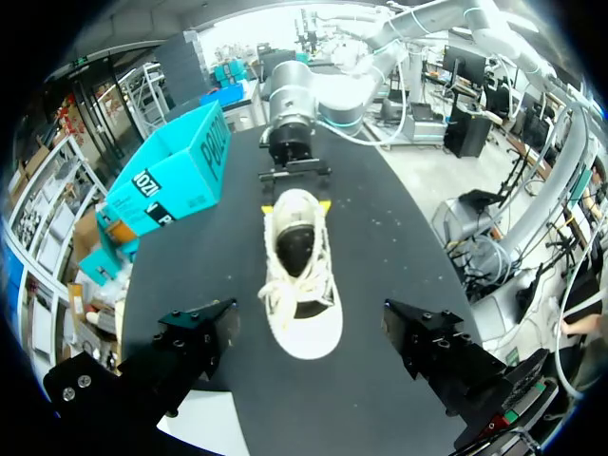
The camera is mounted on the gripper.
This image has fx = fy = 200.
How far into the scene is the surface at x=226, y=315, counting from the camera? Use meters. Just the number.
0.082

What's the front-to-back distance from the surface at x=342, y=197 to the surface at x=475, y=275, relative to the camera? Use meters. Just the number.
0.379

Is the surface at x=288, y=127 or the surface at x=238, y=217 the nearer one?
surface at x=288, y=127

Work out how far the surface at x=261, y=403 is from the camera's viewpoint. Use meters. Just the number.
0.196

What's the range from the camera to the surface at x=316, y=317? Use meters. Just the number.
0.215

